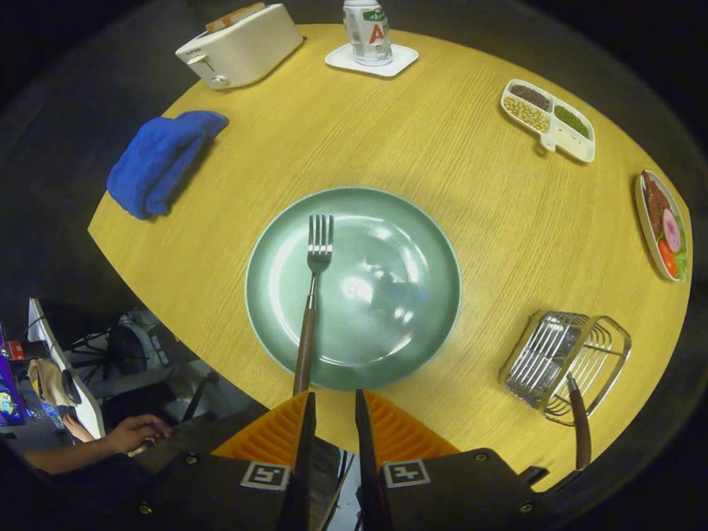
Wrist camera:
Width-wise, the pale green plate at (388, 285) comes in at 206 mm.
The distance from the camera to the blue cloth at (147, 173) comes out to 265 mm.
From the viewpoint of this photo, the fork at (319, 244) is 265 mm away.
